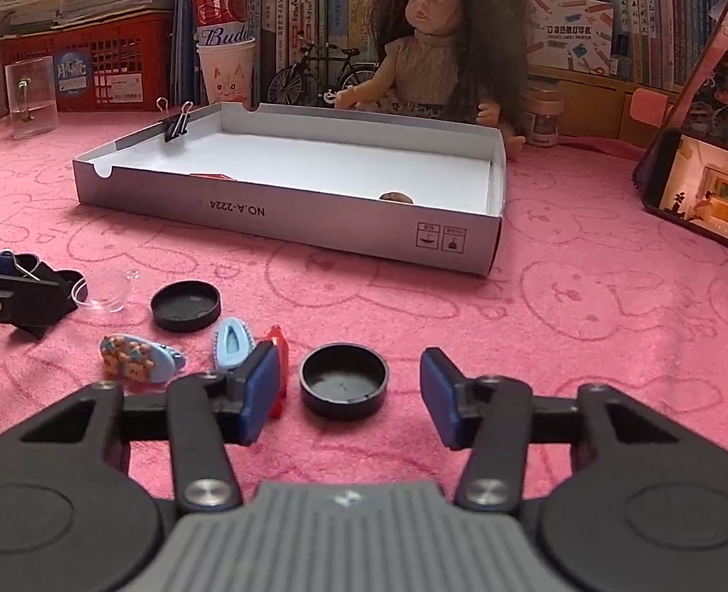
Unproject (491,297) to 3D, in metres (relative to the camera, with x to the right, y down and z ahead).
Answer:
(0.067, 0.002, 0.249)

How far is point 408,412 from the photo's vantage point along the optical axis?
18.0 centimetres

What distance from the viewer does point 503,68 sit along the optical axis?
449 millimetres

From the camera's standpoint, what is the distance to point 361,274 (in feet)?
0.861

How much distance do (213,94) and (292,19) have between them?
157mm

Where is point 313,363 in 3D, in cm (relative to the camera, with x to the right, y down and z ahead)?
(-2.0, 2.7, 18.8)

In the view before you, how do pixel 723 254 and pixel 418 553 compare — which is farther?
pixel 723 254

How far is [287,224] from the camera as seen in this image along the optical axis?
0.277m

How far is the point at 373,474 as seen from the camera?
0.155m

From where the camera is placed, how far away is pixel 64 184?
1.160ft

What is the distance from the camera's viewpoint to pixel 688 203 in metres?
0.341

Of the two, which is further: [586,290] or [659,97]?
[659,97]

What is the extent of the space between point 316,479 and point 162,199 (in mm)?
221

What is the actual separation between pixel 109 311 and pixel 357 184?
221mm

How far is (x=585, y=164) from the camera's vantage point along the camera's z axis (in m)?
0.479

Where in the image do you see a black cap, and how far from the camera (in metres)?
(344,379), 0.185 metres

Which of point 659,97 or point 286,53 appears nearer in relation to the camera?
point 659,97

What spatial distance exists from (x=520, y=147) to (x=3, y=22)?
88.7cm
